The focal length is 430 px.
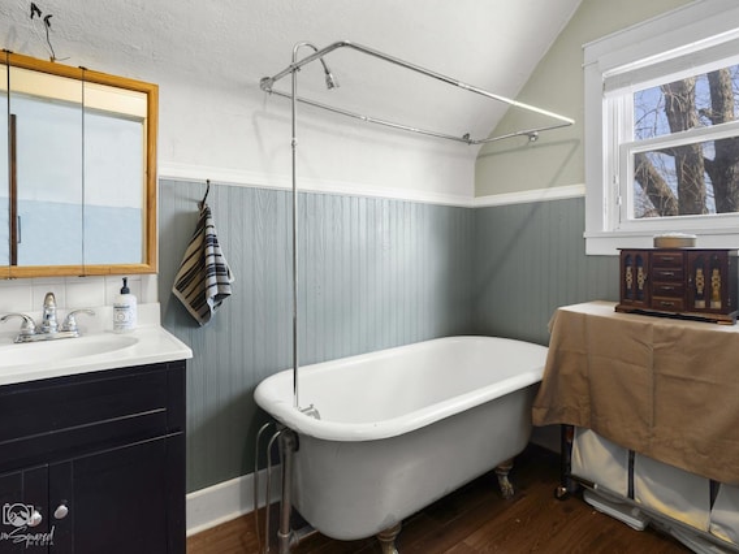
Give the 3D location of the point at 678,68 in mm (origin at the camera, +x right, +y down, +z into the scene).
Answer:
(1488, -1004, 2037)

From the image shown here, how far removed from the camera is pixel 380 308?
8.41 feet

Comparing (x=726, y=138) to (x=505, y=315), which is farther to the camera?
(x=505, y=315)

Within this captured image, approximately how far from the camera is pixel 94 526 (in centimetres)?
126

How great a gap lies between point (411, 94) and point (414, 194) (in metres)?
0.58

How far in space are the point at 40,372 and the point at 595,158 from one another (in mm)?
2539

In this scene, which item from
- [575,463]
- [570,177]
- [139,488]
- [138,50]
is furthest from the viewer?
[570,177]

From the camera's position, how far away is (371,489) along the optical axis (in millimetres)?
1529

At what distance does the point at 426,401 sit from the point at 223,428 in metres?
1.15

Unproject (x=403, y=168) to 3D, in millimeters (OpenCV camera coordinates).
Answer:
(213, -663, 2637)

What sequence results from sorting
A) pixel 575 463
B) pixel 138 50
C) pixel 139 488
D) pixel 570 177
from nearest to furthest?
pixel 139 488 → pixel 138 50 → pixel 575 463 → pixel 570 177

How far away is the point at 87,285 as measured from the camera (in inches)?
65.8

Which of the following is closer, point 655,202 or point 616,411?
point 616,411

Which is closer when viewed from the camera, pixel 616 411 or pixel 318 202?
pixel 616 411

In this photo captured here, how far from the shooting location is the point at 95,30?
5.18 ft

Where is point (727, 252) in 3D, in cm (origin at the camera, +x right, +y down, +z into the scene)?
(142, -10, 167)

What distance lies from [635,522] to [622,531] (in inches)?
2.8

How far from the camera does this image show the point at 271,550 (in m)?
1.73

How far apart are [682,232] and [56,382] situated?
8.49 feet

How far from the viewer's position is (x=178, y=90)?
1.83 metres

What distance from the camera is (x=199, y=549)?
1770 millimetres

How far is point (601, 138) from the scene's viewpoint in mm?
2288

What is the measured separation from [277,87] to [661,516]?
8.19 feet
